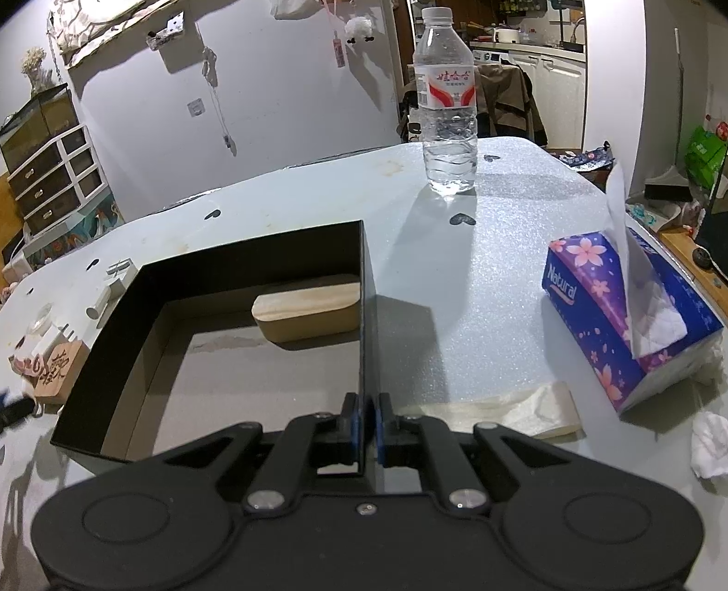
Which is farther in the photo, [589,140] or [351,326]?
[589,140]

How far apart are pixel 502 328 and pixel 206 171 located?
3.874ft

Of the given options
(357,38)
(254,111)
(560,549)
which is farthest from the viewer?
(254,111)

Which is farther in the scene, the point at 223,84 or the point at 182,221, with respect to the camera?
the point at 223,84

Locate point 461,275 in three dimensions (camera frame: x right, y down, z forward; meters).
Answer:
(0.082, -0.017, 0.280)

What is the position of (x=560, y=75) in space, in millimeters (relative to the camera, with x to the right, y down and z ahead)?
(1088, -1266, 1407)

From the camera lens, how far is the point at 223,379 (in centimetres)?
23.5

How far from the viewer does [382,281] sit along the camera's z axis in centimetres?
29.0

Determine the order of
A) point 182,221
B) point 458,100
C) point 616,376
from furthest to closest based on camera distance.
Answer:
point 182,221 > point 458,100 > point 616,376

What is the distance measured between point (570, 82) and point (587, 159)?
50.4 centimetres

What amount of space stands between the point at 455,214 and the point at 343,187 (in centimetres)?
16.8

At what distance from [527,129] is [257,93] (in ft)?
2.893

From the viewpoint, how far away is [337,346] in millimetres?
242

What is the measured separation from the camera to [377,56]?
90.6cm

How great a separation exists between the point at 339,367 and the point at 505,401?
0.110 metres

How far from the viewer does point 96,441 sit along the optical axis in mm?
153

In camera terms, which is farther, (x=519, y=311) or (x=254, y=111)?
(x=254, y=111)

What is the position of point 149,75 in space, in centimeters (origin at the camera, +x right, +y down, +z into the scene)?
(-72.3, -75.9, 81.5)

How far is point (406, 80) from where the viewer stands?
96.1 centimetres

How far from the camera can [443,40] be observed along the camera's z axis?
0.281 metres

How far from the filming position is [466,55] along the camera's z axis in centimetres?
28.6

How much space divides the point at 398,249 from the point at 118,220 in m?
1.301

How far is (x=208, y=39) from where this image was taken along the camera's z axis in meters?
0.787
